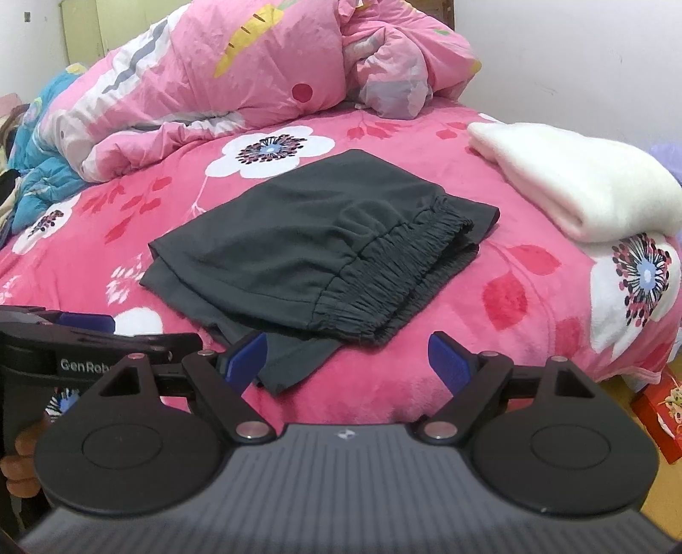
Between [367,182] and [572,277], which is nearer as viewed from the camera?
[572,277]

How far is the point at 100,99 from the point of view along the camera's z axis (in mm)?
454

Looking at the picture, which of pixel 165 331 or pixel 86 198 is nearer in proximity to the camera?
pixel 165 331

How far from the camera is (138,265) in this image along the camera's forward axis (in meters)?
0.30

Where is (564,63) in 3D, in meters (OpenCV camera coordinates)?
(0.715, -0.693, 0.693)

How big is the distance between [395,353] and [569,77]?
1.11 m

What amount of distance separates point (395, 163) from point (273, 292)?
298 mm

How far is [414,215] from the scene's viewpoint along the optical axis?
10.38 inches

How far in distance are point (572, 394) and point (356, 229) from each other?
19.5 cm

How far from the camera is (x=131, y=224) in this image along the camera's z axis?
1.240 ft

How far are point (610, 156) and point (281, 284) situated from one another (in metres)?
0.44

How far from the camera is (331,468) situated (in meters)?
0.05

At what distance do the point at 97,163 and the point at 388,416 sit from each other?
0.74 m

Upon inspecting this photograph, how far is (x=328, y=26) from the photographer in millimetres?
530

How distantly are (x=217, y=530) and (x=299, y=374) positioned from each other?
147 millimetres

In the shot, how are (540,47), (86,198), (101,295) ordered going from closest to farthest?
(101,295) → (86,198) → (540,47)

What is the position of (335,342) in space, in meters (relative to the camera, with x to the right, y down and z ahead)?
(-0.008, 0.043, 0.194)

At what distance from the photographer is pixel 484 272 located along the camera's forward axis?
0.778 ft

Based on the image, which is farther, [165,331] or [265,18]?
[265,18]

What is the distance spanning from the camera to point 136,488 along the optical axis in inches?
1.45

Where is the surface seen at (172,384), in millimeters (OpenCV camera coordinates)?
(-51, 32, 79)

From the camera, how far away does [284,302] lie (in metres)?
0.21

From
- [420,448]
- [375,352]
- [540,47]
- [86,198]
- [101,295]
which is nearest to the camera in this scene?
[420,448]
